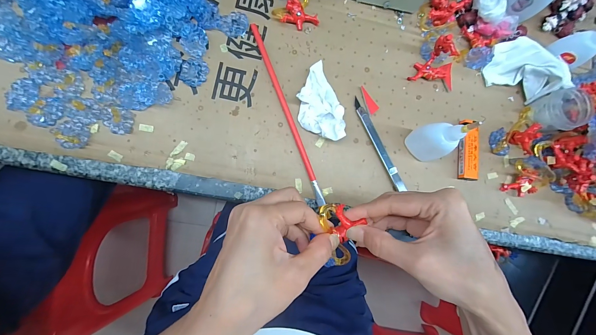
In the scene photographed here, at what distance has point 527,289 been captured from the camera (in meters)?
0.65

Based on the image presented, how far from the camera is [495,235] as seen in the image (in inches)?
14.33

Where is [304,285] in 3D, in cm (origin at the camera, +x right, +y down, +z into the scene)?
(0.5, 8.1, 17.8)

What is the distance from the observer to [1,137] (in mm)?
288

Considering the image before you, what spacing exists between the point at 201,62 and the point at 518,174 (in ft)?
1.46

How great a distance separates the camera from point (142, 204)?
811 millimetres

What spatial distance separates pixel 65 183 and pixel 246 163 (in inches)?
12.55

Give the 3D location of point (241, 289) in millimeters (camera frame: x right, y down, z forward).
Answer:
(-36, 78, 166)

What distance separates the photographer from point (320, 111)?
325 mm

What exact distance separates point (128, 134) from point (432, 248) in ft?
1.09

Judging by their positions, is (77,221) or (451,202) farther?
(77,221)

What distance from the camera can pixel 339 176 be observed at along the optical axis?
0.33m

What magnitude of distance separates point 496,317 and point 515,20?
1.296ft

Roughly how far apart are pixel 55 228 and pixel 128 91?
284 mm

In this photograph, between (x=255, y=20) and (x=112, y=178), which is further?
(x=255, y=20)

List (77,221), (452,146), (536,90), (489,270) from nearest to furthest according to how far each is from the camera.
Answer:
(489,270), (452,146), (536,90), (77,221)

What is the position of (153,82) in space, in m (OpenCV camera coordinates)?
(-0.169, -0.100, 0.304)

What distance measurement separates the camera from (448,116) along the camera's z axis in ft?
1.18

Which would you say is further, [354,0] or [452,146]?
[354,0]

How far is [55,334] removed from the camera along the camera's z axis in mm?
507

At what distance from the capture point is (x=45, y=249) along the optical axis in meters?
0.40

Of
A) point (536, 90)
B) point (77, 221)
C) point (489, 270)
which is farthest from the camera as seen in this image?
point (77, 221)

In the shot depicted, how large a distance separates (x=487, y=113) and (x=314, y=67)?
258 millimetres
